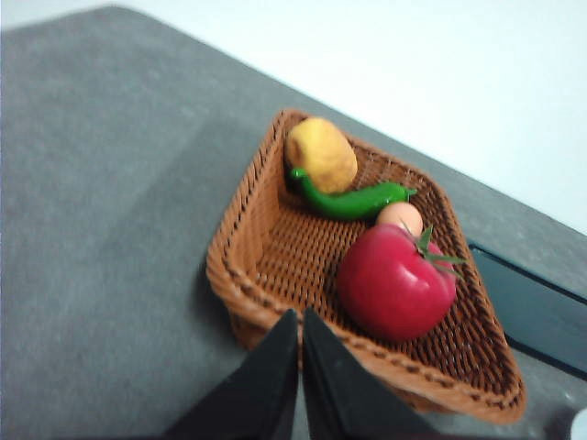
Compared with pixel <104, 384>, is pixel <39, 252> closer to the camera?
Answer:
no
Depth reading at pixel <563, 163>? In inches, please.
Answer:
29.7 inches
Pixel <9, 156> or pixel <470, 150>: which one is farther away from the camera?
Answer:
pixel <470, 150>
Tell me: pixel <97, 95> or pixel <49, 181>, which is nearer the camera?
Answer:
pixel <49, 181>
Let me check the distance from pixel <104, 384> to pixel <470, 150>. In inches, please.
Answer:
27.9 inches
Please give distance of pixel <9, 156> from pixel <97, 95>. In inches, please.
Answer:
5.3 inches
